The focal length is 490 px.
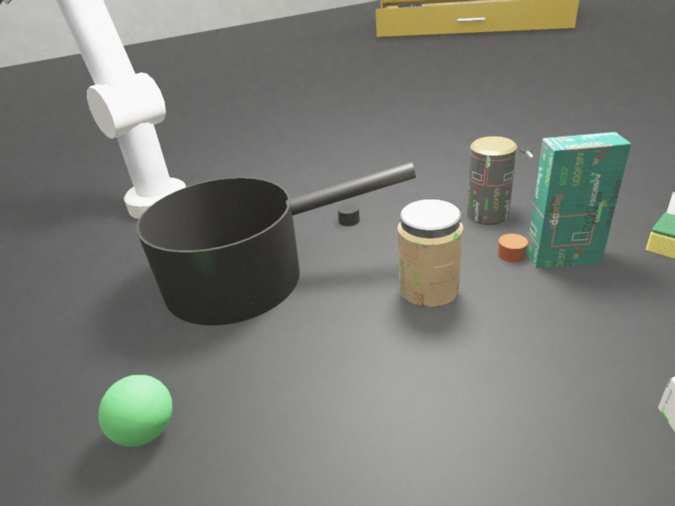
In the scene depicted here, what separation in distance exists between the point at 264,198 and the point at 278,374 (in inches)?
11.19

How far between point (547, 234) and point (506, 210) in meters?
0.130

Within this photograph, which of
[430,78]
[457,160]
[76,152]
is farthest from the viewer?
[430,78]

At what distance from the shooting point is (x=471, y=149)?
28.94 inches

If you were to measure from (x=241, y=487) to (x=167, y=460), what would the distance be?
0.083 m

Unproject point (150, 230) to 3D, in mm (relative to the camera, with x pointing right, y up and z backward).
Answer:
(-254, 30, -673)

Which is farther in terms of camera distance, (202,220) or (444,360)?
(202,220)

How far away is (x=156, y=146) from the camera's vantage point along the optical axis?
2.826 feet

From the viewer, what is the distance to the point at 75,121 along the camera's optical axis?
1.467m

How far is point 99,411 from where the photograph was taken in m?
0.464

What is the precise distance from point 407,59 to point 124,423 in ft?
5.234

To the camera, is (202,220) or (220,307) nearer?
(220,307)

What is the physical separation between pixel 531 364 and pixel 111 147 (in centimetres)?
112.0

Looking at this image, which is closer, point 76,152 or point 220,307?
point 220,307

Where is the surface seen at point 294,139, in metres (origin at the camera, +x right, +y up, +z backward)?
(-0.101, 0.268, -1.170)

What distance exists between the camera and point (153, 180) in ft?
2.870

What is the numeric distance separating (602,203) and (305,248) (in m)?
0.411

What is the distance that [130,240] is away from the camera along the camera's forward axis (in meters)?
0.835

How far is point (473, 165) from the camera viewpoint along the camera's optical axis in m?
0.737

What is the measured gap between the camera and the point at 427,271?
586 mm

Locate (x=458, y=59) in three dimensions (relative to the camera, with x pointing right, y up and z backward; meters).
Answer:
(0.409, 0.654, -1.671)

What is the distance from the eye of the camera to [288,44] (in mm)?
2171

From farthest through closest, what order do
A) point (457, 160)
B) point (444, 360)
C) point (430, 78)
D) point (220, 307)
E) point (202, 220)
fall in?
point (430, 78), point (457, 160), point (202, 220), point (220, 307), point (444, 360)
